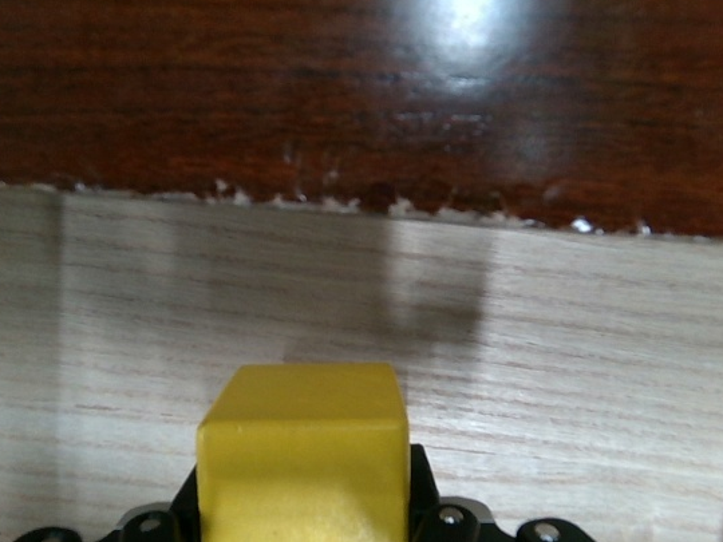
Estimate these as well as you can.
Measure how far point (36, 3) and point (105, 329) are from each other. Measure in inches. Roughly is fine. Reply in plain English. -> The distance is about 5 inches.
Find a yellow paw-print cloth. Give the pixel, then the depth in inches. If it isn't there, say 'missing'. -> missing
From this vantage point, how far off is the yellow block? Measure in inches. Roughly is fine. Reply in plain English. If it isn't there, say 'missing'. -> The camera is 5 inches from the yellow block.
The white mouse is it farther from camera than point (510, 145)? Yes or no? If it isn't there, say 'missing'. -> missing
